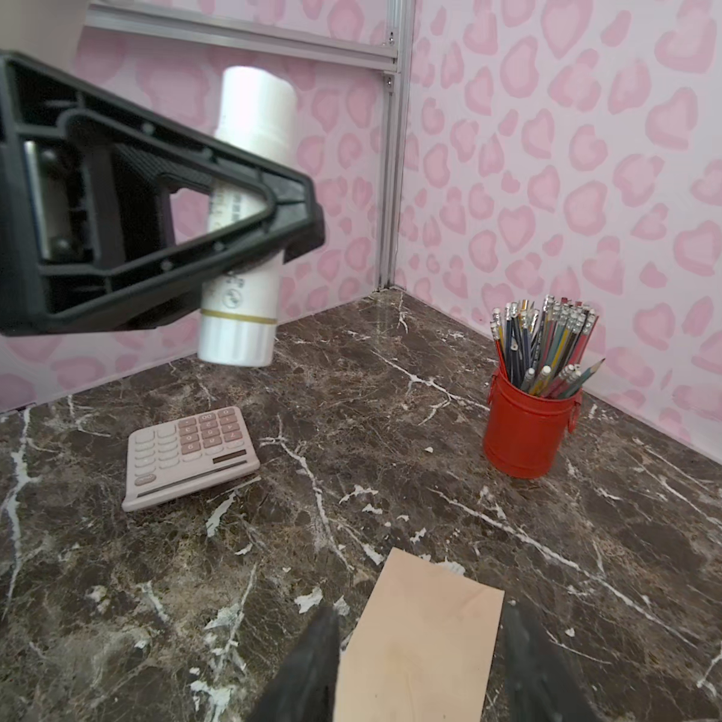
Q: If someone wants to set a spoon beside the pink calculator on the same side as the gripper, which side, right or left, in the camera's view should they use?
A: right
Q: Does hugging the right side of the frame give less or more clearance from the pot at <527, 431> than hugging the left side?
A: less
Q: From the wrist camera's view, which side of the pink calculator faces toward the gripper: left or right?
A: right
